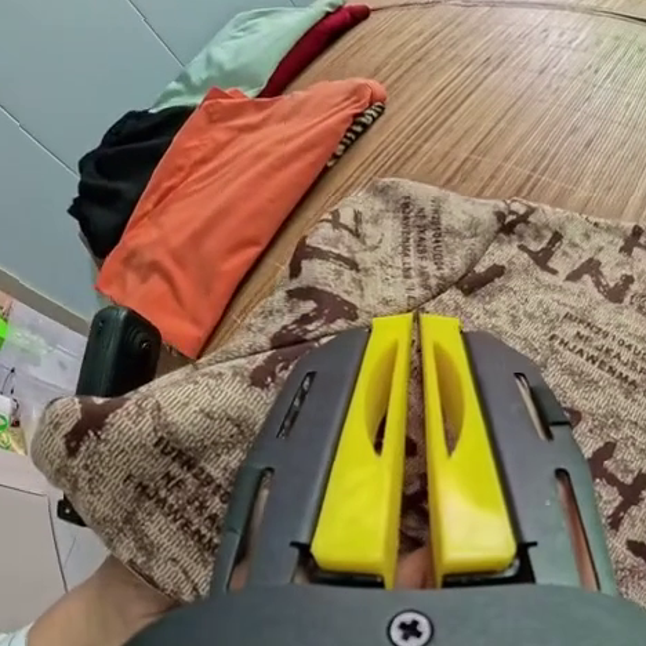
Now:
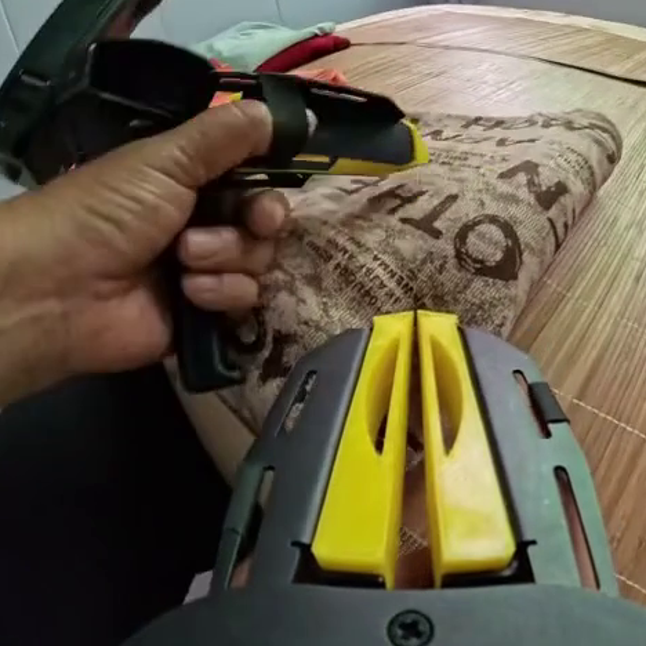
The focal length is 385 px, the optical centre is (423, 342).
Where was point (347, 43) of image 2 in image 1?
[366, 10]
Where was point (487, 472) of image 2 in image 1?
moved
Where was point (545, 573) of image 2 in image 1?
on the gripper
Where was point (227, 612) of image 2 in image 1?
on the gripper
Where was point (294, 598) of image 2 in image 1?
on the gripper
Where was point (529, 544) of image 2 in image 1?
on the gripper
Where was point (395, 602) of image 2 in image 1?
on the gripper
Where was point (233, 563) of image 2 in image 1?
on the gripper
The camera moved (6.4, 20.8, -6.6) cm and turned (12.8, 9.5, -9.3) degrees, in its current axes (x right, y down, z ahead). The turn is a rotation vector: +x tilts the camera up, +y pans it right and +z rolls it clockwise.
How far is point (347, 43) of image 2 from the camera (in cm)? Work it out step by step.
Match in image 1: (366, 10)
Lens distortion: too large to triangulate
Depth by eye ≈ 78.4 cm
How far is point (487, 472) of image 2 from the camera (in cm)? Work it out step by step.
Match in image 1: it moved, so can't triangulate
Depth by eye ≈ 7.5 cm
